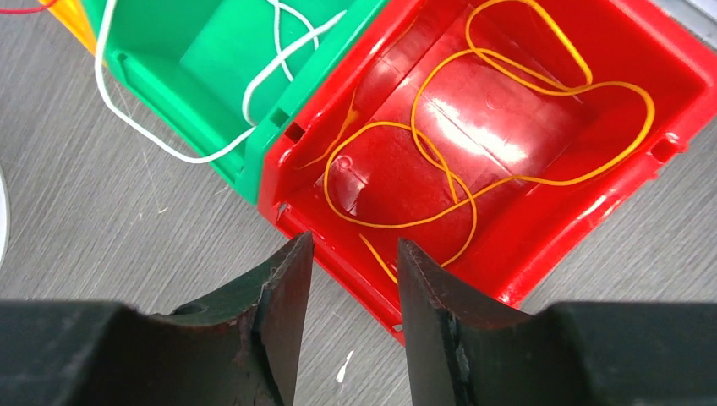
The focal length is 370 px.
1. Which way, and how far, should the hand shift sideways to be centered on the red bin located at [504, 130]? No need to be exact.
Approximately 9 centimeters right.
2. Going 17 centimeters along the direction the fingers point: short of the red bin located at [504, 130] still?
no
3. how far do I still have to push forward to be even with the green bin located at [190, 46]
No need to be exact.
About 14 centimeters along the axis.
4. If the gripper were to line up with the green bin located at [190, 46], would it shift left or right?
Confirmed: left.
